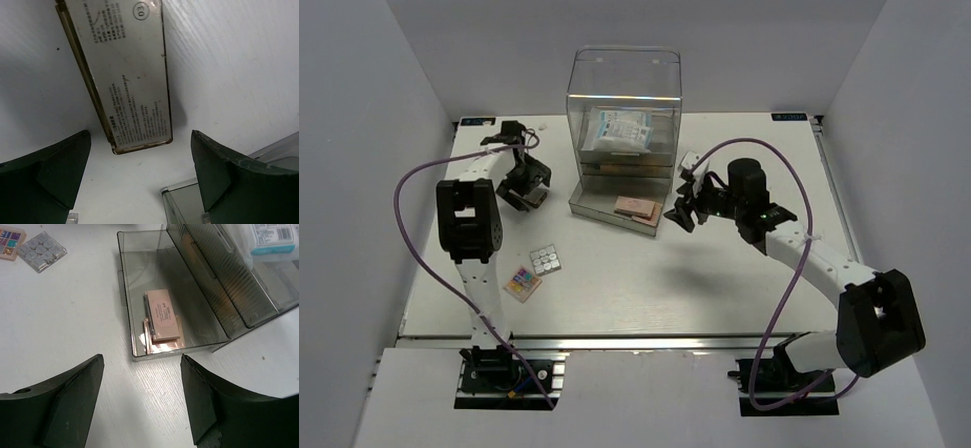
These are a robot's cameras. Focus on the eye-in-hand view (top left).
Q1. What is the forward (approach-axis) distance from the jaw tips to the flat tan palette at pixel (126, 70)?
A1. 0.4 inches

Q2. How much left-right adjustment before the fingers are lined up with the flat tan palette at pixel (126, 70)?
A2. 0.3 inches left

